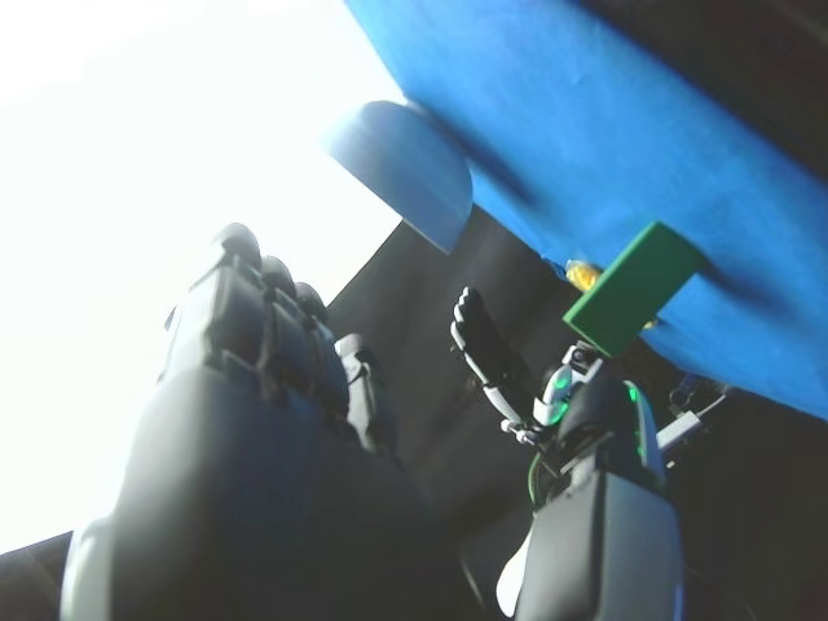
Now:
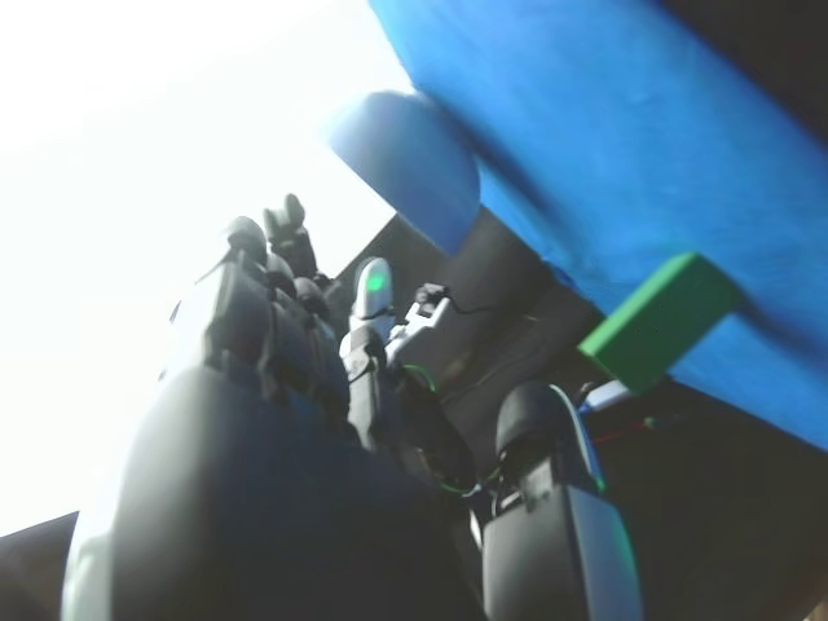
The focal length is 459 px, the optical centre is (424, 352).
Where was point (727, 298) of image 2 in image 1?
[690, 260]
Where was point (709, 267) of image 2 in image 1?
[669, 232]
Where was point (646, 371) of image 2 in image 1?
[619, 334]
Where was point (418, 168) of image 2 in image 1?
[410, 169]
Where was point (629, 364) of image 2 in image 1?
[602, 327]
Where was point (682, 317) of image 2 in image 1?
[648, 281]
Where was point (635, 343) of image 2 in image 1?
[607, 307]
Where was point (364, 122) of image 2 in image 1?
[359, 129]
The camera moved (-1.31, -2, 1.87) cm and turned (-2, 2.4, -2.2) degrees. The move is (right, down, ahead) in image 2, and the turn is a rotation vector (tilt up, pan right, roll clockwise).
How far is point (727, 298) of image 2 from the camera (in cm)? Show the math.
Same point in image 1: (690, 260)
Lens distortion: too large to triangulate
Estimated depth: about 17.2 cm
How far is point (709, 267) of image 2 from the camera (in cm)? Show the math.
Same point in image 1: (669, 232)
Lens distortion: too large to triangulate
Estimated depth: about 17.0 cm
